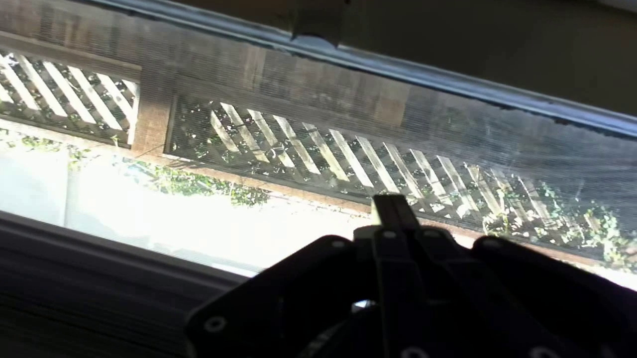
Input: How far into the scene is pixel x=604, y=34, counting from the camera? Round it. Answer in a sentence.
Output: The depth is 16 cm.
Input: How far into the scene is pixel x=416, y=56, counting from the camera? Round it. Answer in a sentence.
Output: The depth is 16 cm.
Input: How far into the scene is pixel x=245, y=297, counting from the camera? Round it. Answer in a sentence.
Output: The depth is 9 cm.
